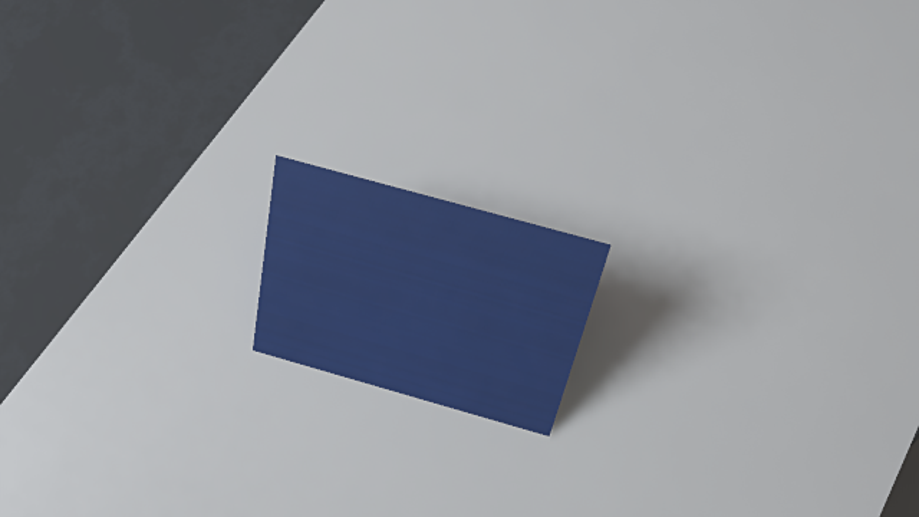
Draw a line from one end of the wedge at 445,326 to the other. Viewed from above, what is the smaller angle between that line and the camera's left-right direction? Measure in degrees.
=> Approx. 16°.
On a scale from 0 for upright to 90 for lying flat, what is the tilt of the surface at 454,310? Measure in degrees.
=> Approx. 49°.
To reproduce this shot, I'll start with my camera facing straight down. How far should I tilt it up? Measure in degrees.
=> Approx. 18°.
